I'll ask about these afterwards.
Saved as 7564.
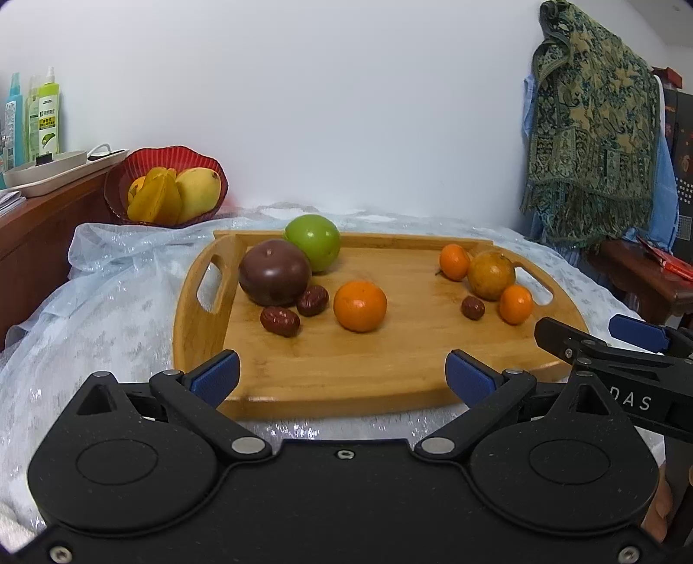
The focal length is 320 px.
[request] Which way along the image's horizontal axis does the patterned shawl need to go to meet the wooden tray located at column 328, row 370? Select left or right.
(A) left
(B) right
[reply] (A)
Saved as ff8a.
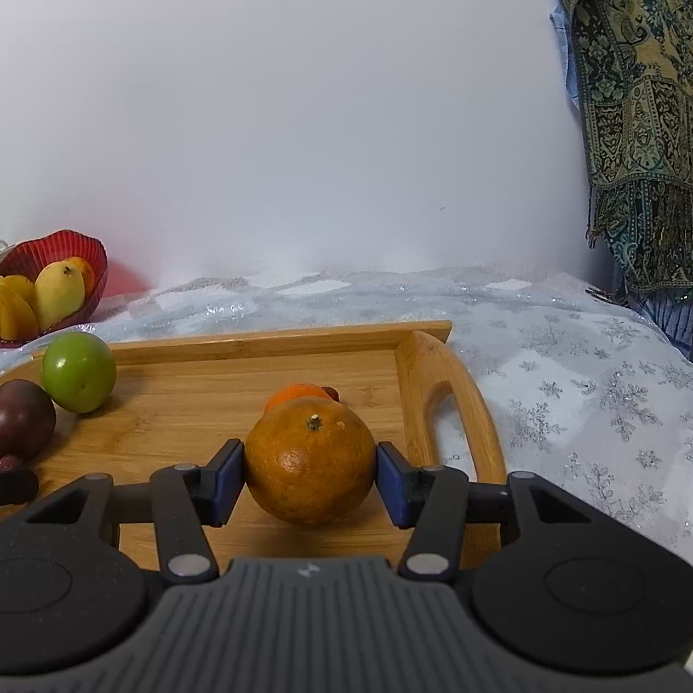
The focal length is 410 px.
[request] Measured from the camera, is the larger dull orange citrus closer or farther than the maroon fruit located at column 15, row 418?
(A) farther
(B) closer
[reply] (B)
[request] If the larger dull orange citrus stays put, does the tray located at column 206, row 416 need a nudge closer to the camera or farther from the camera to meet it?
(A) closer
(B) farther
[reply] (A)
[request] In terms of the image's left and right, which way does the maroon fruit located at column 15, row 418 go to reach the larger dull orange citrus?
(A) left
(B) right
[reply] (B)
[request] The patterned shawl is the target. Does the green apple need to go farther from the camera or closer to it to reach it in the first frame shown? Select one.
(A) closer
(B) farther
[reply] (B)
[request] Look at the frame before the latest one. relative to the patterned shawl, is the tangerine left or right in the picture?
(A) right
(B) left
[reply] (B)
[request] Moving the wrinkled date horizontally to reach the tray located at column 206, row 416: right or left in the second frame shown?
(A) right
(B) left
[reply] (A)
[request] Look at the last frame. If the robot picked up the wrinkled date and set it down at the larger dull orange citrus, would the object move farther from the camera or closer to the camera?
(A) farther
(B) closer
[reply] (B)
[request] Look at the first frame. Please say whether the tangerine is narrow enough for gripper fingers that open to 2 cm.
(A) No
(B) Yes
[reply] (A)
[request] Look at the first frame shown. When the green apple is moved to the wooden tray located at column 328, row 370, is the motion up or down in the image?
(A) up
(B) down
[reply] (B)
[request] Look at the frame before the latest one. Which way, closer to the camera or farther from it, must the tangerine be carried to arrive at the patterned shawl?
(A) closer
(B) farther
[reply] (B)
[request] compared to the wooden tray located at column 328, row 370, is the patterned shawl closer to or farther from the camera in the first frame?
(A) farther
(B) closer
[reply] (A)
